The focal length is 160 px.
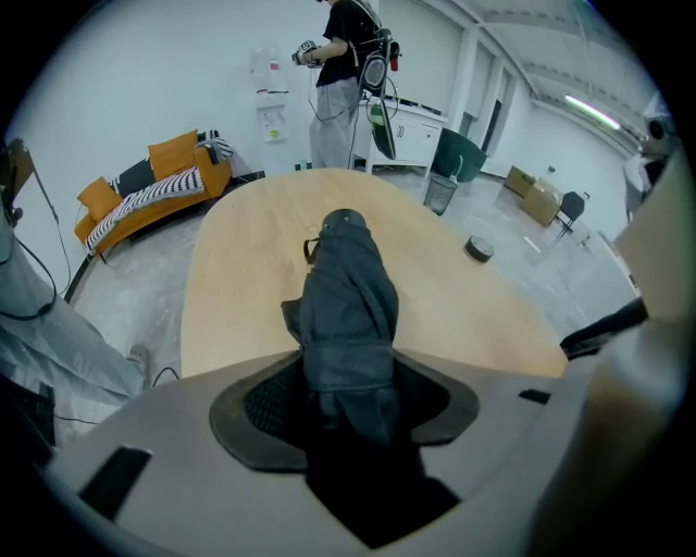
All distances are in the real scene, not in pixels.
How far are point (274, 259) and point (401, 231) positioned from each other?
22.1 cm

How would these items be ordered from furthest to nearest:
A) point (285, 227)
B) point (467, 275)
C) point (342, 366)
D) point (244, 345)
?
point (285, 227) → point (467, 275) → point (244, 345) → point (342, 366)

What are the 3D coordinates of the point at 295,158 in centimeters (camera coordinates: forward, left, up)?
(152.9, 55.3, 125.8)

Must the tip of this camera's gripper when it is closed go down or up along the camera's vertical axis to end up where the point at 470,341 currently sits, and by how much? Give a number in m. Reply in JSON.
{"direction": "down", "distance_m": 0.029}

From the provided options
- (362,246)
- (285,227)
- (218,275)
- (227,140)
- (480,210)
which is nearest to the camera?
(362,246)

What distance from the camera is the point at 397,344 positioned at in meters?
0.162

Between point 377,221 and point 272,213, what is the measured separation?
8.22 inches

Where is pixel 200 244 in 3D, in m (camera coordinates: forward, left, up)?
(0.238, 0.264, 0.054)

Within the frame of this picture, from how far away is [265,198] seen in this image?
34.3cm

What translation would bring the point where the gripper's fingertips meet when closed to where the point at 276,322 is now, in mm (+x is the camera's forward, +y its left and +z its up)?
(59, 84, -1)

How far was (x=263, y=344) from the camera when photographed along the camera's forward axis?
0.153 metres

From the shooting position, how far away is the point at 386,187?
41.0 cm

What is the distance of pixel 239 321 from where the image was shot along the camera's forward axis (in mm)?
164

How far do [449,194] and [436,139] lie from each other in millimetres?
1078

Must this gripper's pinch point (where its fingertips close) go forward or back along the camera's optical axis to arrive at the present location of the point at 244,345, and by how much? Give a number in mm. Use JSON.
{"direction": "forward", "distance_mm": 39}

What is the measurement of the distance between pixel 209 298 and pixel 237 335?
0.073 m

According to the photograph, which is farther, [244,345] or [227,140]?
[227,140]

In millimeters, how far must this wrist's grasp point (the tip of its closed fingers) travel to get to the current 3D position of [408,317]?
98

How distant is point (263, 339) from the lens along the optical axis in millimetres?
156

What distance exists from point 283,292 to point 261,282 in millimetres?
35

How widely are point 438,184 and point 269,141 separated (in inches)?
55.41

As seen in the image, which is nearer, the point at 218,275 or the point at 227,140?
the point at 218,275

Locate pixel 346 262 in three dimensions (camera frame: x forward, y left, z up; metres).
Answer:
(0.099, 0.000, 0.007)

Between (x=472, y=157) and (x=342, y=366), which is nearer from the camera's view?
(x=342, y=366)

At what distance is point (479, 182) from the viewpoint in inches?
86.97

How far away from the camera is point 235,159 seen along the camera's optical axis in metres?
1.267

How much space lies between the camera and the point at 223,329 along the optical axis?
0.512ft
